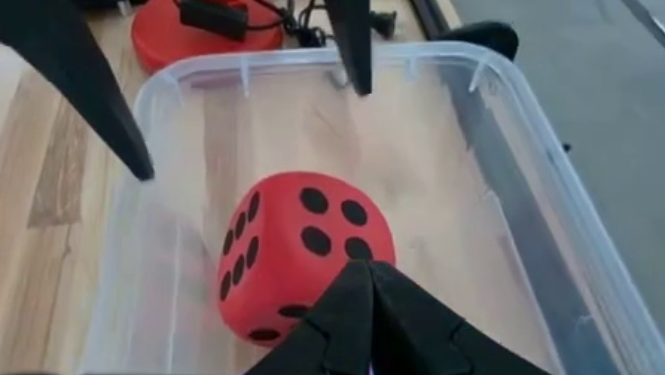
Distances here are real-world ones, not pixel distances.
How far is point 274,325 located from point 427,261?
14.0cm

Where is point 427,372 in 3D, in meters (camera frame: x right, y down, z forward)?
(0.012, 0.024, 0.063)

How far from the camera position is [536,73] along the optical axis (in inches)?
70.49

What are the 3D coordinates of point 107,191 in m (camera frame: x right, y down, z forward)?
(-0.178, 0.003, 0.379)

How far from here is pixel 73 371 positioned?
11.56 inches

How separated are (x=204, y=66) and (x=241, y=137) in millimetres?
175

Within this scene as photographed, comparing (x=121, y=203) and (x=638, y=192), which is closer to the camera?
(x=121, y=203)

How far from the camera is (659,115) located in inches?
65.70

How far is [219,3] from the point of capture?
0.44 meters

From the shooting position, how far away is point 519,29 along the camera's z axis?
1.96 meters

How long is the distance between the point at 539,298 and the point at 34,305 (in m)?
0.34

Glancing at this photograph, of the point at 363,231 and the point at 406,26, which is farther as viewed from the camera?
the point at 406,26

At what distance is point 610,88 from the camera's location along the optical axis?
175.0 cm

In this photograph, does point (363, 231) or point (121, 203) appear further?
point (363, 231)

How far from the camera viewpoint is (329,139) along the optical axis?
418mm

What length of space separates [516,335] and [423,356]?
282 millimetres

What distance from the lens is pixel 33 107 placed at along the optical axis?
433 millimetres

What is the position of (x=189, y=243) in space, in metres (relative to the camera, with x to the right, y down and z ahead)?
(-0.105, 0.041, 0.352)

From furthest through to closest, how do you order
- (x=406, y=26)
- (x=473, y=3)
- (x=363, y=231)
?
(x=473, y=3)
(x=406, y=26)
(x=363, y=231)

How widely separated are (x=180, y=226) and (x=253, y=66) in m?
0.16

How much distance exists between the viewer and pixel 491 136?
0.42 metres

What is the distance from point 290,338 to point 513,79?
0.21 meters

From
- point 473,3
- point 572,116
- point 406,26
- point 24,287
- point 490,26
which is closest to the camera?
point 24,287
